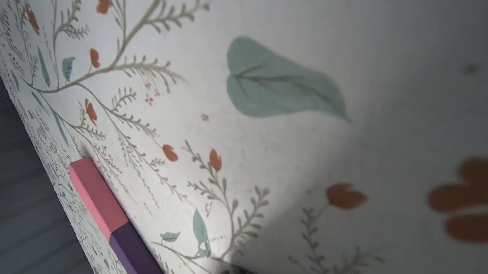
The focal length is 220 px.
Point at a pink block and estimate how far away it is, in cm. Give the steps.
Position in the image: (98, 197)
Opposite edges: (75, 161), (117, 228)
Size in the image = √((117 − 75)² + (228 − 161)²) = 79 px
True size ≈ 5.9 cm
Distance from the camera = focal length × true size / size in the image = 220 × 5.9 / 79 = 16.4 cm
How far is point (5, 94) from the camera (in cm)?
36.8
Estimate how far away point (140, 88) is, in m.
0.093
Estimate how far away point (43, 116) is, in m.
0.237
